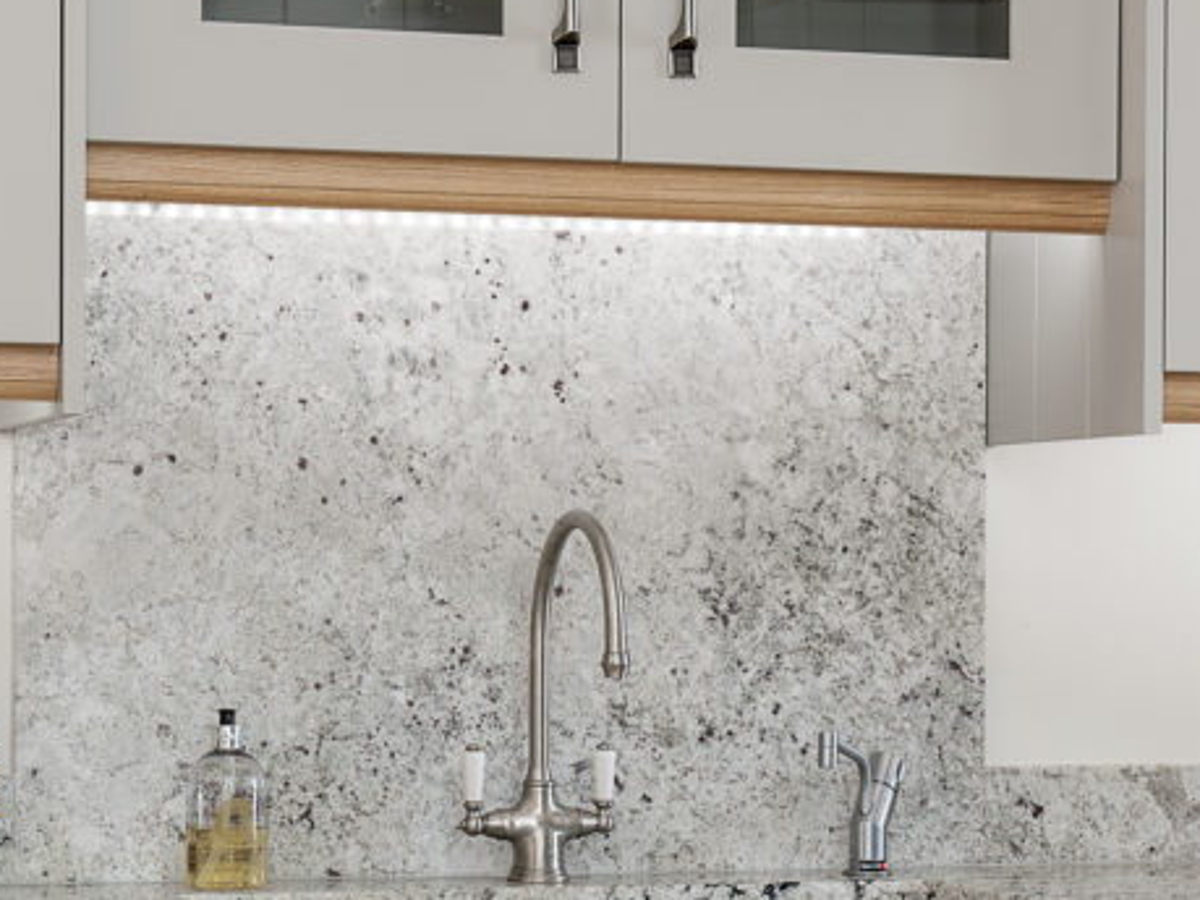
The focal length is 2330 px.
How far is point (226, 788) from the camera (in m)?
2.32
